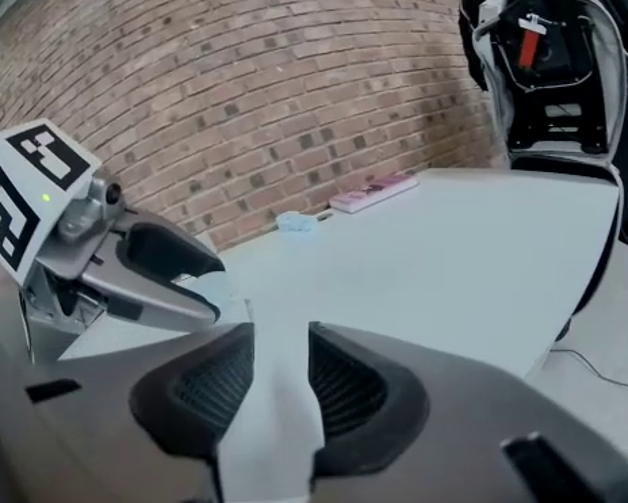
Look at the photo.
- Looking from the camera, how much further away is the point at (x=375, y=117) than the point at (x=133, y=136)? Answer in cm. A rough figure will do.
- Around 20 centimetres, I think.
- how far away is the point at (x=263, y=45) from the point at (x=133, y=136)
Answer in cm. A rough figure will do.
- Approximately 51 centimetres.
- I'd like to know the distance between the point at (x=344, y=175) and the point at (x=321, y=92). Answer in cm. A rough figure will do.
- About 28 centimetres, straight-line.
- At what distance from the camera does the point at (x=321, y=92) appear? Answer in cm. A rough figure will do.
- Its depth is about 55 centimetres.
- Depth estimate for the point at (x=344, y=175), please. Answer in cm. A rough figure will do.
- Maybe 66 centimetres.
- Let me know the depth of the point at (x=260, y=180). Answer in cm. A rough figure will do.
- 59 centimetres.
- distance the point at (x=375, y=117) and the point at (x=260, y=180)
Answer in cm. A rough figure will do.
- Roughly 46 centimetres.
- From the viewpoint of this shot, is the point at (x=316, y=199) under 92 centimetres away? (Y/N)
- Y
